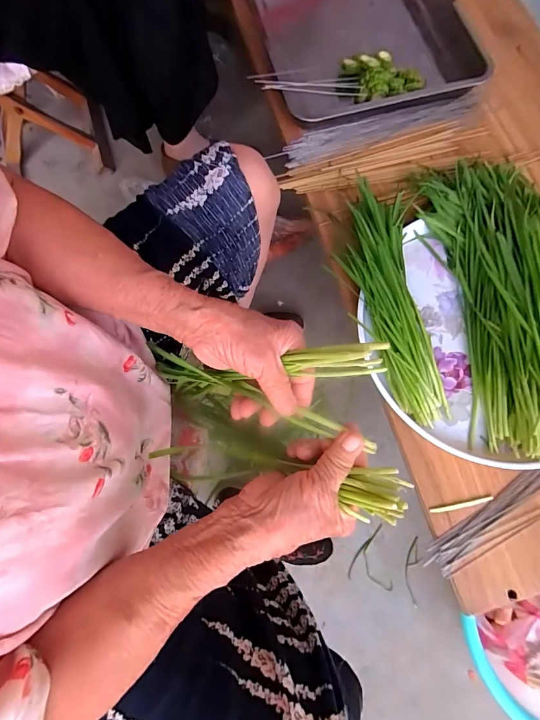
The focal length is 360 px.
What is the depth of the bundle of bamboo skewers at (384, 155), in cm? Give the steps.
Edge pixels: (282, 189), (488, 128)
Actual size: about 33.1 cm
Size in pixels = sqrt((488 - 282)^2 + (189 - 128)^2) = 215 px
Distance from the camera = focal length * actual size / size in pixels = 360 * 33.1 / 215 = 55.4 cm
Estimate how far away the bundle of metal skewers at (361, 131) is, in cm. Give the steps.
Edge pixels: (266, 160), (477, 99)
Actual size: about 35.0 cm
Size in pixels = sqrt((477 - 266)^2 + (160 - 99)^2) = 220 px
Distance from the camera = focal length * actual size / size in pixels = 360 * 35.0 / 220 = 57.3 cm
